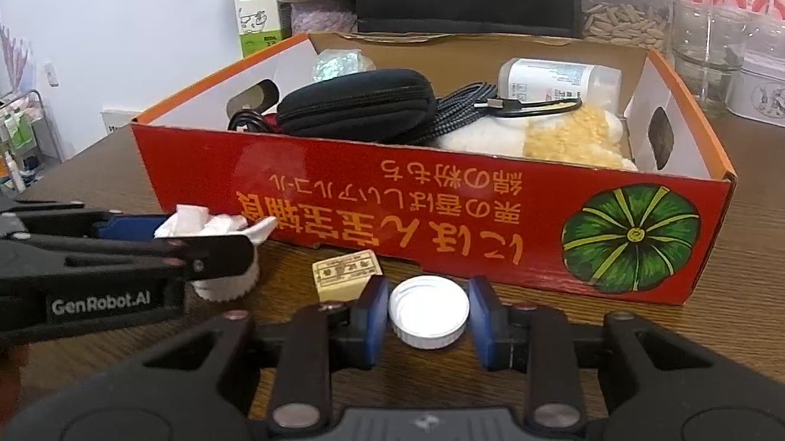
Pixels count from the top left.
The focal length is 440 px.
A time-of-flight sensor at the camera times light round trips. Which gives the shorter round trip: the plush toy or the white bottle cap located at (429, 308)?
the white bottle cap
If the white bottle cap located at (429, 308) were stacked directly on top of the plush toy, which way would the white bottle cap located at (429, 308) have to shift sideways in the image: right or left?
right
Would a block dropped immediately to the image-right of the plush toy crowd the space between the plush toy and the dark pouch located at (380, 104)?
no
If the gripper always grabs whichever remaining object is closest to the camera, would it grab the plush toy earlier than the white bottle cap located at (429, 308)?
no
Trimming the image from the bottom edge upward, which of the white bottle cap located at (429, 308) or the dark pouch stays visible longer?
the dark pouch
